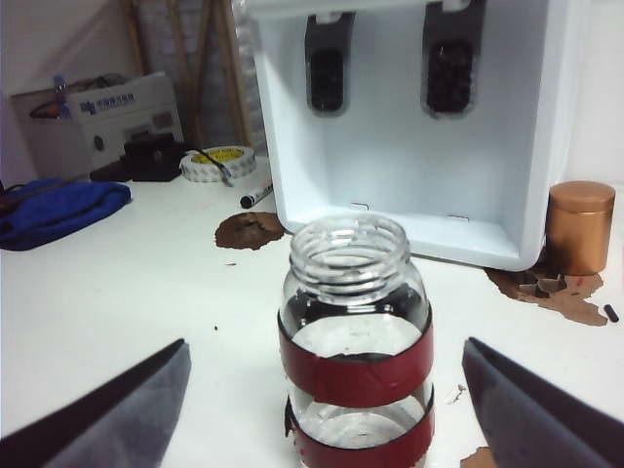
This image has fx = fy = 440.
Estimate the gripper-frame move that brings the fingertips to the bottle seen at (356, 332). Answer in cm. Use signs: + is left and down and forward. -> -2.2, 3.0, 5.3
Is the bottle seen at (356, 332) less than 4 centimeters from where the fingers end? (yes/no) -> no
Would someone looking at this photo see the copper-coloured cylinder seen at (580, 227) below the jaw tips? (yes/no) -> no
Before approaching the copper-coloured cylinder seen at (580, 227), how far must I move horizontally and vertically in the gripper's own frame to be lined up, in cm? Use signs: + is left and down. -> -20.9, 9.7
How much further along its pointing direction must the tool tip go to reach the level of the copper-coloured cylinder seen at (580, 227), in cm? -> 24.1
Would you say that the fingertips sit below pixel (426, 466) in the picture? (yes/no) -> no
